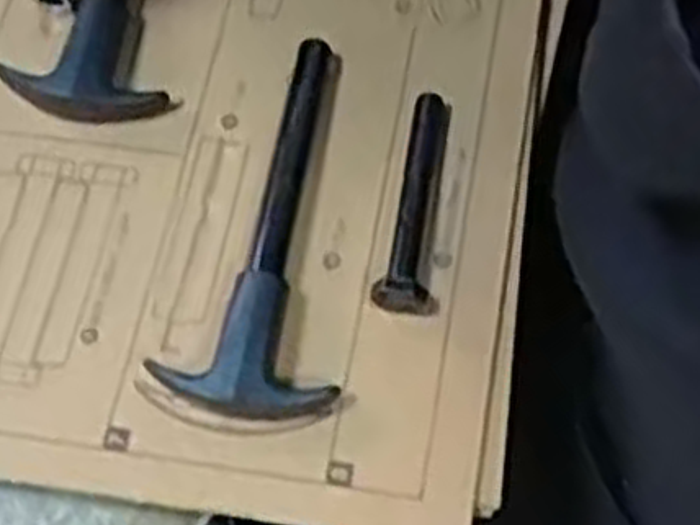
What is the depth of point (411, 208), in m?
0.365
